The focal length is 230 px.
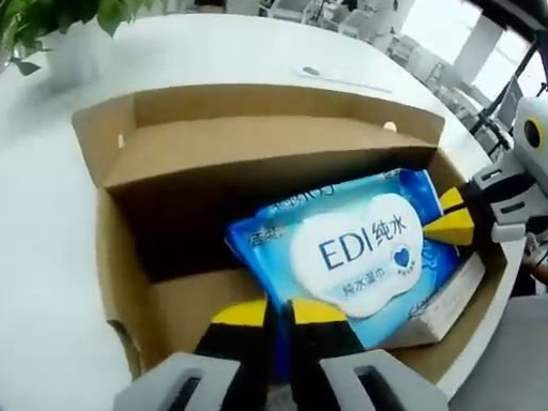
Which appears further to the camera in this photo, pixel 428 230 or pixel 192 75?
pixel 192 75

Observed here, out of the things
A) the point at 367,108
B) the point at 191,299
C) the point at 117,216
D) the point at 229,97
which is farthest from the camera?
the point at 367,108

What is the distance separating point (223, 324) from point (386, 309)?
0.105 meters

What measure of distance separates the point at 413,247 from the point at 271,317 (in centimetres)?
11.8

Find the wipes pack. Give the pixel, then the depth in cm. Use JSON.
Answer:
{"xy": [358, 249], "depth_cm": 13.2}

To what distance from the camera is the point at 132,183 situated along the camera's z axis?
0.306ft

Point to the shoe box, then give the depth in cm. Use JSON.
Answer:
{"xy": [250, 148], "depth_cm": 13.0}

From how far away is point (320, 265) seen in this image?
12.4 centimetres

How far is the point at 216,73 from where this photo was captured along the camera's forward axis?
0.330 m

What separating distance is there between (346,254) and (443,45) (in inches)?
216.65

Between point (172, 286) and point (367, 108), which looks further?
point (367, 108)

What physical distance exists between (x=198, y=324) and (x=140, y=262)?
0.058 m

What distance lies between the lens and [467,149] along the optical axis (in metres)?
0.476

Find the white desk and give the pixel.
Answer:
(25,223)

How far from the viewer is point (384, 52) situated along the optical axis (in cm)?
300.7

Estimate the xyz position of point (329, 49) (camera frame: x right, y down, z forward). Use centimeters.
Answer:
(17.2, -49.2, 57.9)

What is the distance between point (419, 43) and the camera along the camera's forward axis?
300.4cm

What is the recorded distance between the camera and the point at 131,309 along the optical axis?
0.080 metres

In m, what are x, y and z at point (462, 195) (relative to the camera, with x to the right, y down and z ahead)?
(0.163, -0.007, 0.145)

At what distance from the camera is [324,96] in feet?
0.914
